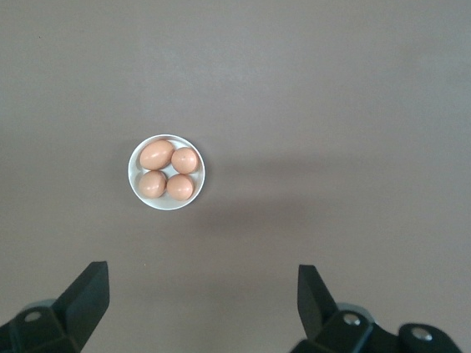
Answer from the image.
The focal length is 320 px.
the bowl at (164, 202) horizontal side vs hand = left
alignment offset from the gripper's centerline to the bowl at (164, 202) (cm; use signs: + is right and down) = (-8.6, 5.9)
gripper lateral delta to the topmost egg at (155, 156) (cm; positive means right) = -9.9
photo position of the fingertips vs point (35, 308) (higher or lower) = higher
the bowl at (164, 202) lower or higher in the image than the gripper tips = higher
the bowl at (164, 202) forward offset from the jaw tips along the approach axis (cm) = 35.2
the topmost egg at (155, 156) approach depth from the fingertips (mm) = 349
